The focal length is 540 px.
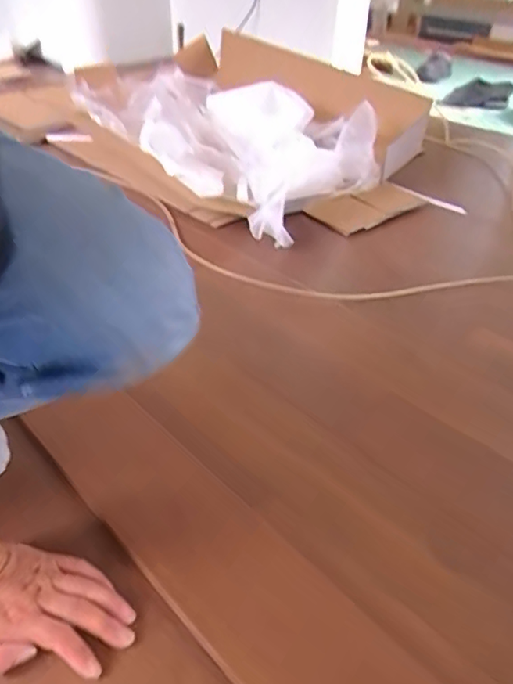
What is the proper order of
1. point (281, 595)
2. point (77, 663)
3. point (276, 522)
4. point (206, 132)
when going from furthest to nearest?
point (206, 132)
point (276, 522)
point (281, 595)
point (77, 663)

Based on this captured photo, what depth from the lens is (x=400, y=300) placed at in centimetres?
104.4

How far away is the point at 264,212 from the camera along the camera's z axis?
114.9 cm

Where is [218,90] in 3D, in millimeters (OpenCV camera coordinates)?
(-128, -846, 1826)

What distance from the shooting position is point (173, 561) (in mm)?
526

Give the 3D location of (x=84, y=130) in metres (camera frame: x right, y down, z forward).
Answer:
(-0.520, -0.641, 1.645)

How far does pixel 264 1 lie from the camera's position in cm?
244.3

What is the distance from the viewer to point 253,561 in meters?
0.542

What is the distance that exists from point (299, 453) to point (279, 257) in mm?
539

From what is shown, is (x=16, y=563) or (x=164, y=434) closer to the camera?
(x=16, y=563)

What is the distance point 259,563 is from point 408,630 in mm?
151

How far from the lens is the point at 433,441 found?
704mm

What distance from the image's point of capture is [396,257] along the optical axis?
4.038ft

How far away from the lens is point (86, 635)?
48.2 centimetres

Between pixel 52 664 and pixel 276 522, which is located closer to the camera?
pixel 52 664

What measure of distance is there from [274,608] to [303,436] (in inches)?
9.68

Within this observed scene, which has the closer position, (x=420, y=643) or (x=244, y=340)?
(x=420, y=643)

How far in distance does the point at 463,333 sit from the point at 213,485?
1.929ft

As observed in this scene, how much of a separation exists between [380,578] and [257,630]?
0.454 feet

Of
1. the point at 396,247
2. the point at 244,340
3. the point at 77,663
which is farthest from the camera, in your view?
the point at 396,247

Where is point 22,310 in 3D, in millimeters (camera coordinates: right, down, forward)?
(-158, -21, 367)

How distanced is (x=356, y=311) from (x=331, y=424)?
0.290 metres

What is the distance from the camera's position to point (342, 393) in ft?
2.596
